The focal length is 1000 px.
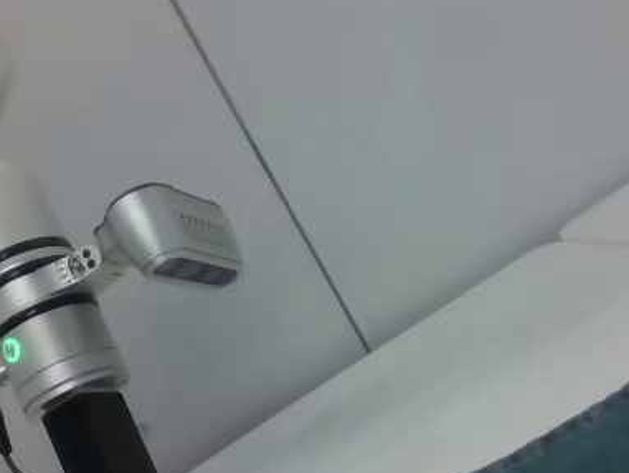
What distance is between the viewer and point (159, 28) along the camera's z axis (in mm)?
832

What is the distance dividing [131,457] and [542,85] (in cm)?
58.2

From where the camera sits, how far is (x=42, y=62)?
2.649ft

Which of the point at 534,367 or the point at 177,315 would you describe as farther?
the point at 177,315

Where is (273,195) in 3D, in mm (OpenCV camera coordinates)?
(-36, -35, 872)

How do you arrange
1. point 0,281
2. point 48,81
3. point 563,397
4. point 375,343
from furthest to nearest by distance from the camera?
point 375,343 > point 48,81 > point 563,397 > point 0,281

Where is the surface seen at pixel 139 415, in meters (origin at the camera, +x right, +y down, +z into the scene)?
(-0.151, 0.155, 0.855)

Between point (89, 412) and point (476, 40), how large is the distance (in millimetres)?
552

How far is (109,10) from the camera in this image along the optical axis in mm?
819

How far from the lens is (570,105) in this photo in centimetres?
93.9

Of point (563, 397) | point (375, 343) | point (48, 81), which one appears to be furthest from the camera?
point (375, 343)

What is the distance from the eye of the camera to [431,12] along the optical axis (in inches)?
35.15

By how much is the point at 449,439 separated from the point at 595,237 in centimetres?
29.2

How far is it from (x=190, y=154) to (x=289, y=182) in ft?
0.295

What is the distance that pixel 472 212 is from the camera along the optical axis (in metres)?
0.924

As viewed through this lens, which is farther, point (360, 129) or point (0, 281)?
point (360, 129)

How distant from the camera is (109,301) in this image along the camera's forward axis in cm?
83.7

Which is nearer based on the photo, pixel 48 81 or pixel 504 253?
pixel 48 81

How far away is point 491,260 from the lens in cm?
93.4

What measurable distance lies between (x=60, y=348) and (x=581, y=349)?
0.361 meters

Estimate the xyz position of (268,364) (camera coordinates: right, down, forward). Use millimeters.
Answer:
(-41, 114, 884)

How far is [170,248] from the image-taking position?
50.5 centimetres
